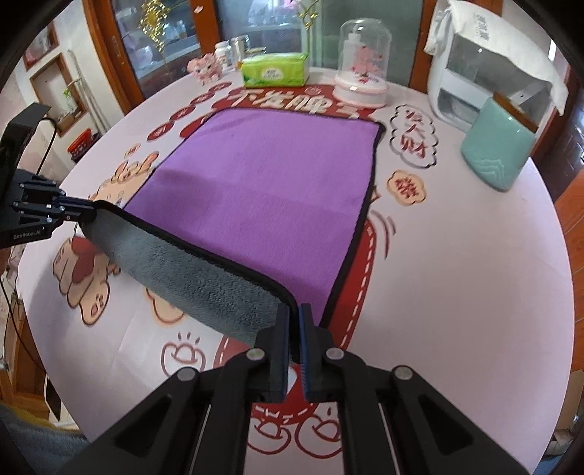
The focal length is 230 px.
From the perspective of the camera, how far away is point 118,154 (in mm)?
323

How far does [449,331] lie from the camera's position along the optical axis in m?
0.157

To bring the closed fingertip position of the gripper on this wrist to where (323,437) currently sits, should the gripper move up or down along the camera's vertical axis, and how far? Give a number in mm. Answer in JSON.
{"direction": "down", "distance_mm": 108}

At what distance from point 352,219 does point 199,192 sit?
0.569 ft

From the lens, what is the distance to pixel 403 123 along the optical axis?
0.303 meters

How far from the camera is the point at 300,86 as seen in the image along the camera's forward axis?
14.84 inches

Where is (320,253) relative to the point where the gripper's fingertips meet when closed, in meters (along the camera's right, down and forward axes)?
(0.024, -0.034, 0.066)

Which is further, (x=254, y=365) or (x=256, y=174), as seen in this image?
(x=256, y=174)

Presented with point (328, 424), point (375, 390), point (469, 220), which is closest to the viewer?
point (375, 390)

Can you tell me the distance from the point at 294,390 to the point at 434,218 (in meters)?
0.222

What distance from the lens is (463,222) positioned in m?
0.208

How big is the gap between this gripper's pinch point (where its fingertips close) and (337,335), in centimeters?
5.8

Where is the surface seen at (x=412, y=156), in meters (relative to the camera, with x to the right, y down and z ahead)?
(0.169, -0.133, 0.260)

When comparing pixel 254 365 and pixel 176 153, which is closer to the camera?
pixel 254 365

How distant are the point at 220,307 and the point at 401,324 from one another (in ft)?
0.471

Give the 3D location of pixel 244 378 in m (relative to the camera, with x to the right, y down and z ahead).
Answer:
(-0.016, 0.042, 0.064)

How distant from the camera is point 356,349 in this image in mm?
159

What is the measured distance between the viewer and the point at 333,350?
0.256 ft

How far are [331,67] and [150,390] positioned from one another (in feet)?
2.616

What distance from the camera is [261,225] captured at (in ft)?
0.695

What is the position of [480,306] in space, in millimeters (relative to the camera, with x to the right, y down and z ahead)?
(191, 56, 163)

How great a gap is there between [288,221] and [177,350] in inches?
6.25

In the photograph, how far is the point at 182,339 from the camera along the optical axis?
0.551 feet

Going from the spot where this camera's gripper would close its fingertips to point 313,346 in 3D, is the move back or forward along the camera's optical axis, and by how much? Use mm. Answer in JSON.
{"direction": "back", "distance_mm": 47}

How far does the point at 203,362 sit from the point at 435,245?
24.5cm

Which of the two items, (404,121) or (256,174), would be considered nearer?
(256,174)

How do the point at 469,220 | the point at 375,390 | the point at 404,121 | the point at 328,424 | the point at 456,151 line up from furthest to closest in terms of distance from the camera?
the point at 404,121 > the point at 456,151 > the point at 469,220 > the point at 328,424 > the point at 375,390
